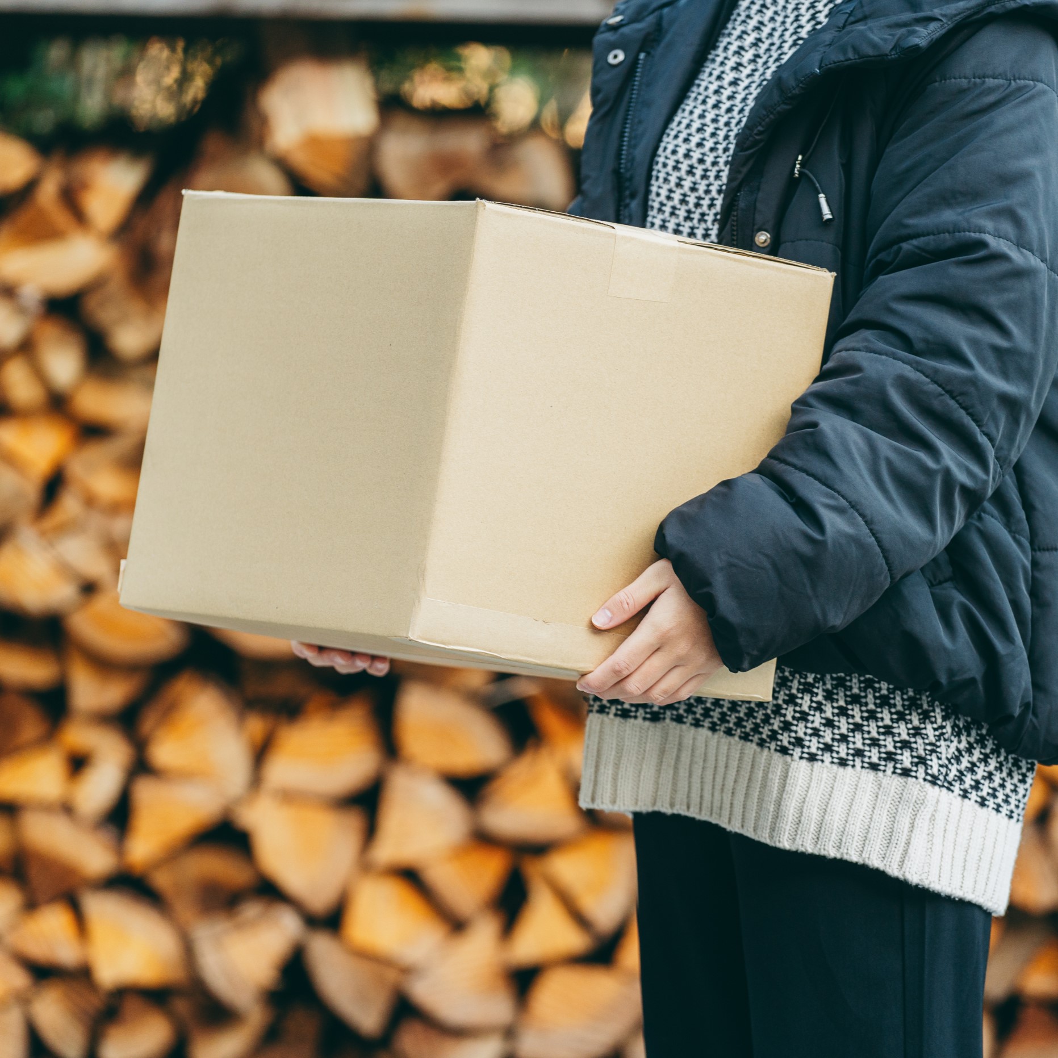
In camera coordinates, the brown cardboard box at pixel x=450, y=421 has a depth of 39.0 in.
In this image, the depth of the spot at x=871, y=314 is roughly 40.1 in.
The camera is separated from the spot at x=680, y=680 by 40.0 in.
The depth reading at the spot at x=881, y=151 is 42.7 in.
